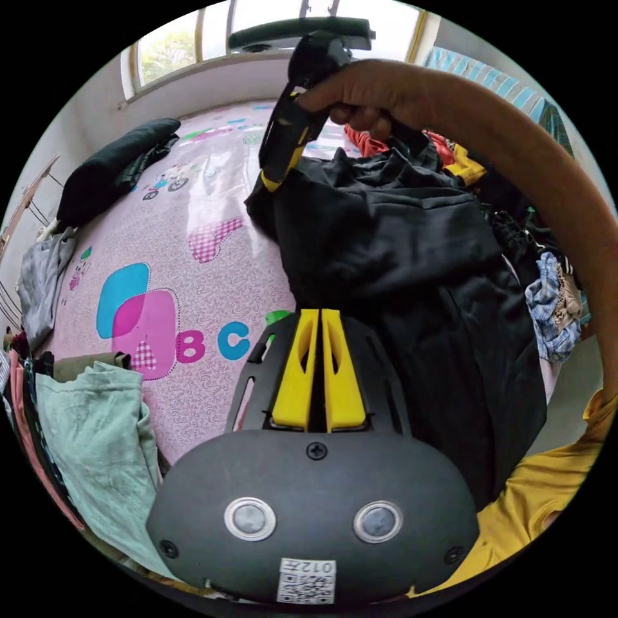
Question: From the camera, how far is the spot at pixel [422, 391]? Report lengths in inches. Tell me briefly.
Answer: I'd say 7 in.

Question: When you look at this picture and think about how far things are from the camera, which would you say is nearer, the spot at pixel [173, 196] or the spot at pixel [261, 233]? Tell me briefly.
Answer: The nearer one is the spot at pixel [261, 233].

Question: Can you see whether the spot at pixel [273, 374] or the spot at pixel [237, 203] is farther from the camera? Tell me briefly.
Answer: It's the spot at pixel [237, 203].

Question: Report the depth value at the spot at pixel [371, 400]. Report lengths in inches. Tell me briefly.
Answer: It's 3 in away.

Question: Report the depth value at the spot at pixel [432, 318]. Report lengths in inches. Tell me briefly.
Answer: About 9 in from the camera.

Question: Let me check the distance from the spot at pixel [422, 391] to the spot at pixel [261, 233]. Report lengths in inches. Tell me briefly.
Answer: It comes to 12 in.

